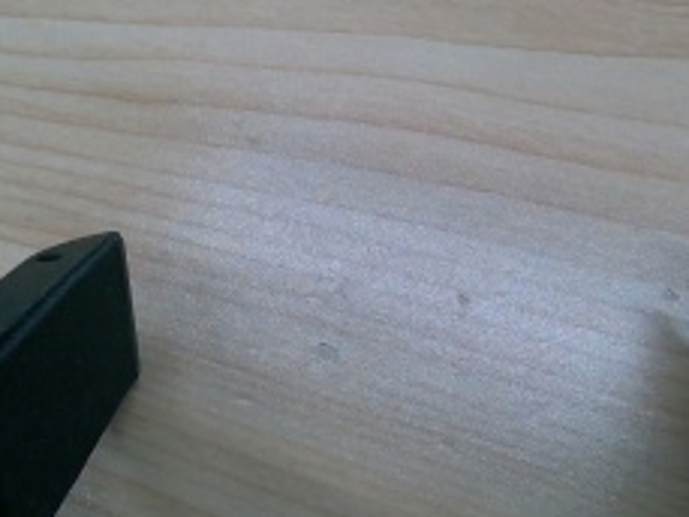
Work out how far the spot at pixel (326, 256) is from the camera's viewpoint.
~106 millimeters

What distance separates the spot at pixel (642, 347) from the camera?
~97 millimeters

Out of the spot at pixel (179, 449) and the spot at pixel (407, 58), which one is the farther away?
The spot at pixel (407, 58)

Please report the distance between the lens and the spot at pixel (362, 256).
~105 millimeters

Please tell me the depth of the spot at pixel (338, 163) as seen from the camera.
~113 millimeters

